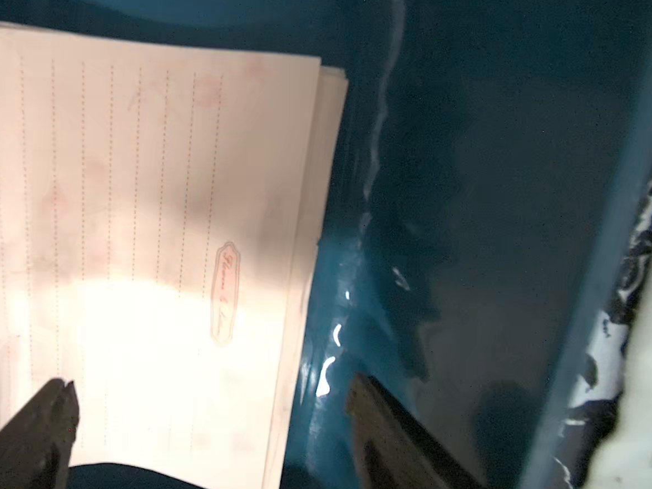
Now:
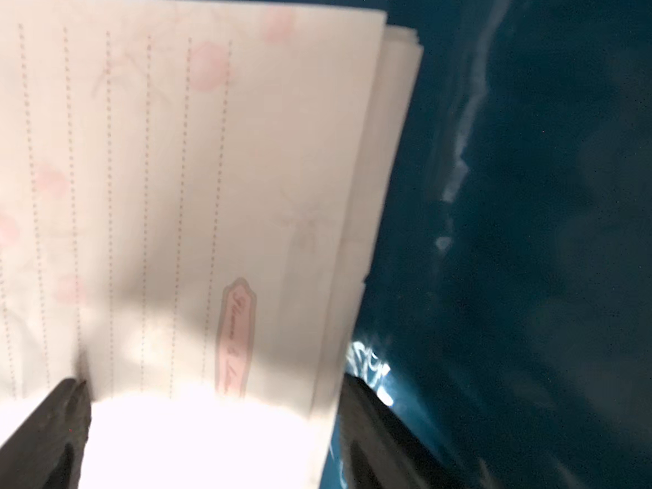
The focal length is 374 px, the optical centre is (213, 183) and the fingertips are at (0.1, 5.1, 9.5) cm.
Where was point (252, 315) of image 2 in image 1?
[237, 268]
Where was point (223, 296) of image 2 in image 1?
[216, 256]
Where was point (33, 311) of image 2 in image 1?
[76, 268]
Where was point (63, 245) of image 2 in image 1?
[100, 217]
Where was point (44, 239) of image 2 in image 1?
[87, 212]
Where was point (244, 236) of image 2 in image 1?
[232, 210]
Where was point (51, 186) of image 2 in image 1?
[95, 173]
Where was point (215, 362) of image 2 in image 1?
[210, 303]
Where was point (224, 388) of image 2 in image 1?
[217, 324]
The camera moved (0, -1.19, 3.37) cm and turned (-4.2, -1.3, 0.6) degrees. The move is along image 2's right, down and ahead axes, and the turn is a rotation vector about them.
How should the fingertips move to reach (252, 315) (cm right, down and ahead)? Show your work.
In image 1: (237, 268)
Lens distortion: small
With the camera's turn undone = (237, 268) rotated by (4.2, 1.3, -0.6) degrees = (246, 239)
Shift in y = 239 - 315 = -76 px
Pixels from centre = 239 - 183 = 56 px
Depth = (focal length * move down - pixels from centre * move ahead) / shift = (374 * (-1.19) - 56 * 3.37) / (-76) = (-445.06 - 188.72) / (-76) = -633.78 / (-76) = 8.3 cm
Right of the camera ~ 0.9 cm
Down from the camera ~ 2.7 cm
Offset = (right, down, depth) - fingertips = (0.9, 2.7, 8.3) - (0.1, 5.1, 9.5) = (0.8, -2.4, -1.2) cm
Between the fingers? no
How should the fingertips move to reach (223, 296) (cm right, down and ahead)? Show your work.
In image 1: (216, 256)
Lens distortion: small
With the camera's turn undone = (216, 256) rotated by (4.2, 1.3, -0.6) degrees = (225, 228)
Shift in y = 228 - 296 = -68 px
Pixels from centre = 228 - 183 = 45 px
Depth = (focal length * move down - pixels from centre * move ahead) / shift = (374 * (-1.19) - 45 * 3.37) / (-68) = (-445.06 - 151.65) / (-68) = -596.71 / (-68) = 8.8 cm
Right of the camera ~ 0.2 cm
Down from the camera ~ 2.5 cm
Offset = (right, down, depth) - fingertips = (0.2, 2.5, 8.8) - (0.1, 5.1, 9.5) = (0.1, -2.6, -0.7) cm
Between the fingers? no
